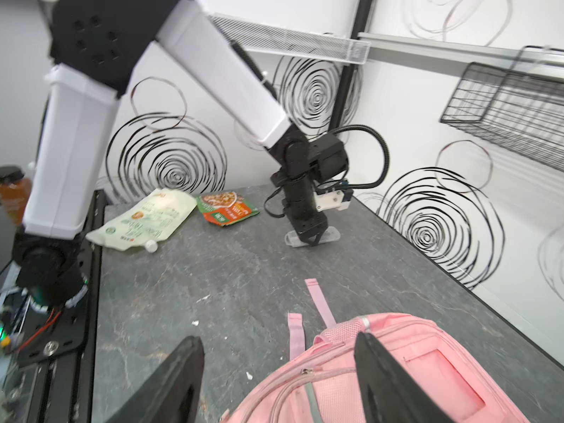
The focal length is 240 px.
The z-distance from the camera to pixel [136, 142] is six hundred four millimetres.
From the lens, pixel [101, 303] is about three hundred eighty-eight millimetres away.
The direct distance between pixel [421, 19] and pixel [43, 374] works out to nine hundred seventy-one millimetres.
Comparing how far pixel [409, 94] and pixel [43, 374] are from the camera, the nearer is pixel [43, 374].
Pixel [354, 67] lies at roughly seven hundred seventy-seven millimetres from the camera.
